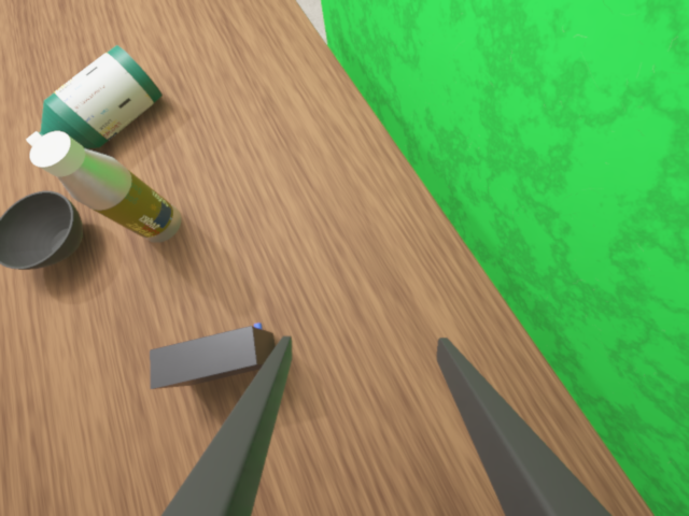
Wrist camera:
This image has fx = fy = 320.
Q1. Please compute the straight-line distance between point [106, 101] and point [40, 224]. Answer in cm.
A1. about 15.1 centimetres

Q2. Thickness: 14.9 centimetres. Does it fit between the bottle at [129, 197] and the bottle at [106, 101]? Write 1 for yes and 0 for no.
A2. 0

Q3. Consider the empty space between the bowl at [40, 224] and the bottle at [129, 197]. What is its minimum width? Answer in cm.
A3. about 4.2 centimetres

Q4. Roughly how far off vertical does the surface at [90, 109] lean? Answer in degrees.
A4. about 35 degrees

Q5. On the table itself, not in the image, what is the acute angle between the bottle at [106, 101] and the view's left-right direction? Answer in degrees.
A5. about 48 degrees

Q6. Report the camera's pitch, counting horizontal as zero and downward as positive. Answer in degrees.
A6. about 70 degrees

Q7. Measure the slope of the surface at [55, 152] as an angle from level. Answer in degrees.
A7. about 0 degrees

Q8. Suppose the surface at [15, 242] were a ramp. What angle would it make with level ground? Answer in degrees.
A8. about 59 degrees

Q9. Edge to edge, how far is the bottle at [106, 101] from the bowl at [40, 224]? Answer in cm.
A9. about 5.1 centimetres

